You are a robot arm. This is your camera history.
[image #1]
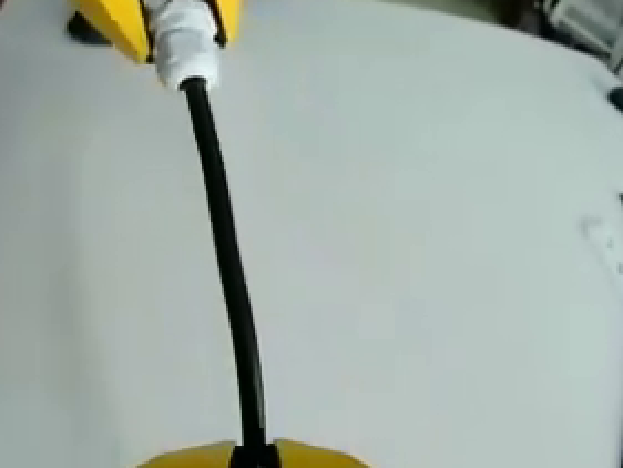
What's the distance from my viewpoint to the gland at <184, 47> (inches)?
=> 5.1 inches.
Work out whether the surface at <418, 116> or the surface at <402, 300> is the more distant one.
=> The surface at <418, 116>.
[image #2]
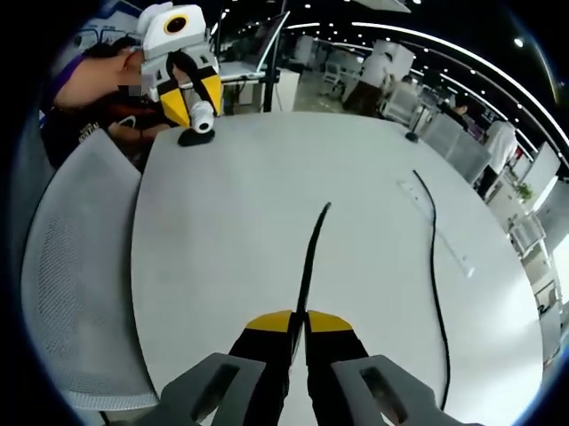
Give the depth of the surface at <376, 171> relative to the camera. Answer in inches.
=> 17.3 inches.
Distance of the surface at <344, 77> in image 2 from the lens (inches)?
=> 135.5 inches.
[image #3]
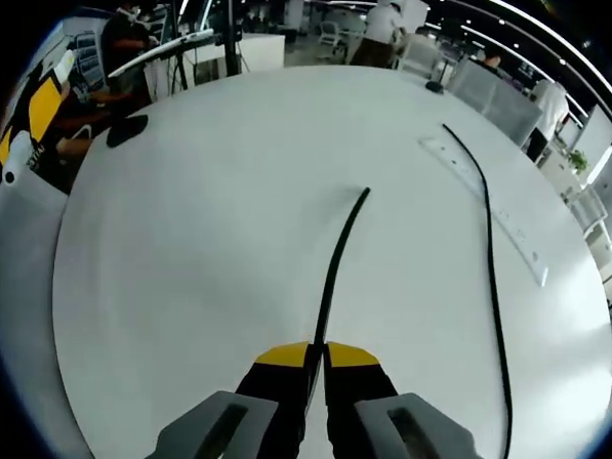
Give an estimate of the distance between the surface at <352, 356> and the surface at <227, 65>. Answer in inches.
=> 30.1 inches.
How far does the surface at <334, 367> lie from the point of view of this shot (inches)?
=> 3.0 inches.
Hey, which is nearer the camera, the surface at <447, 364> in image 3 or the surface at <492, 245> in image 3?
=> The surface at <447, 364> in image 3.
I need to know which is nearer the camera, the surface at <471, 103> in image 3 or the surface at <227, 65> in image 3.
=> The surface at <227, 65> in image 3.
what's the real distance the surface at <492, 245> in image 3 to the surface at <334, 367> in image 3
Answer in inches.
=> 9.3 inches.
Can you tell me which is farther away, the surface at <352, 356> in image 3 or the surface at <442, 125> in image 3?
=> The surface at <442, 125> in image 3.
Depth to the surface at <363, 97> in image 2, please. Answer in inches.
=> 111.8 inches.
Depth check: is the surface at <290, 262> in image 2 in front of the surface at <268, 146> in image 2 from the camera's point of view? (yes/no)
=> Yes.
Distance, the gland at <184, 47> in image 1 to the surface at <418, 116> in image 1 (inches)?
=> 14.9 inches.
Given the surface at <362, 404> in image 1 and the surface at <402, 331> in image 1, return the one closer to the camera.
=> The surface at <362, 404> in image 1.
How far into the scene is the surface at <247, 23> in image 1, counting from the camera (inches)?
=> 19.6 inches.
